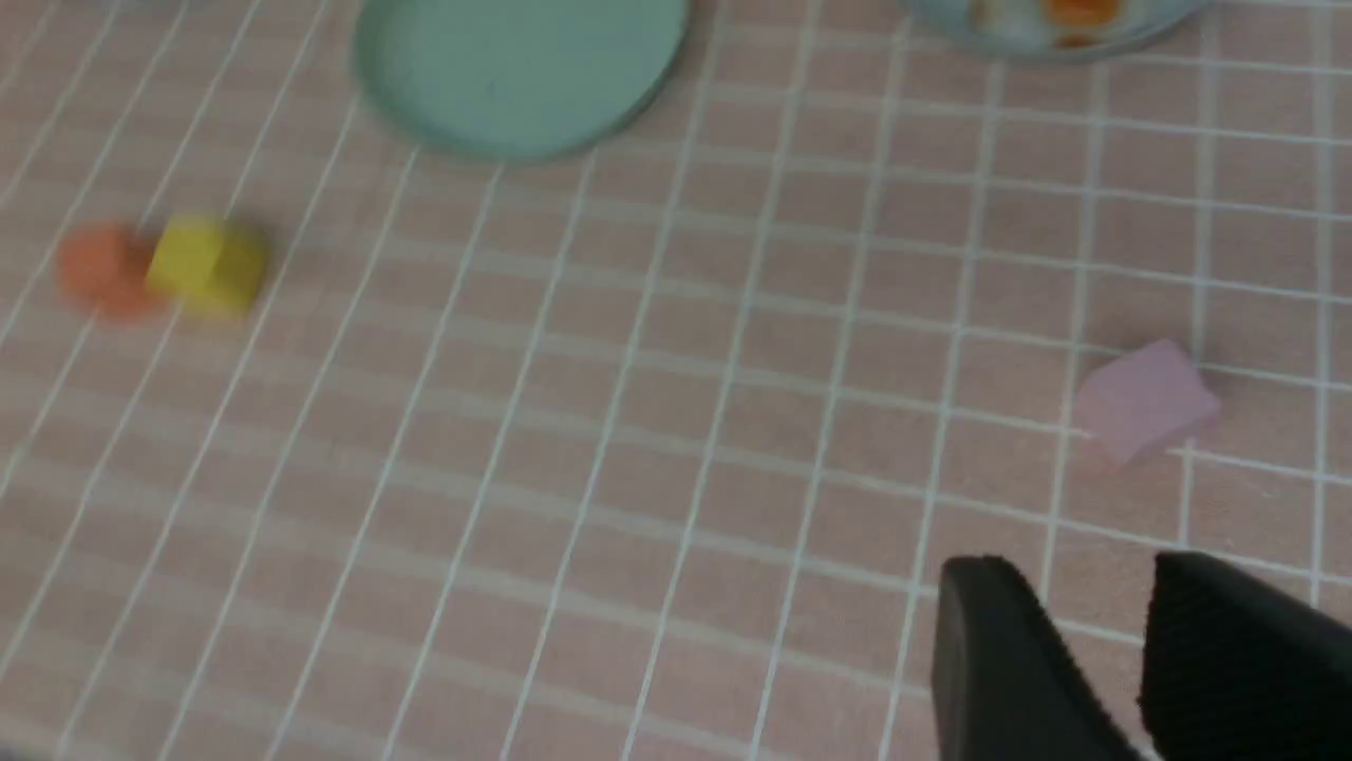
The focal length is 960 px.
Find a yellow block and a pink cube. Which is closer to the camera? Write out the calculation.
Yellow block: pixel (208, 265), depth ≈ 46.3 cm
Pink cube: pixel (1147, 405), depth ≈ 36.3 cm
Compare the depths: 36.3 < 46.3
Closer to the camera: pink cube
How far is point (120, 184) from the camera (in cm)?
54.0
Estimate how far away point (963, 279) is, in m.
0.433
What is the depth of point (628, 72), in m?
0.506
